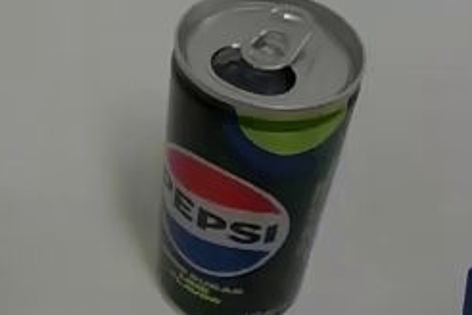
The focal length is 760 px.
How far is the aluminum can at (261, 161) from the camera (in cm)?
21.6
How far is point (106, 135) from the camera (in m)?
0.312
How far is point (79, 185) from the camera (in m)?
0.290
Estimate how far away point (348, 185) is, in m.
0.299
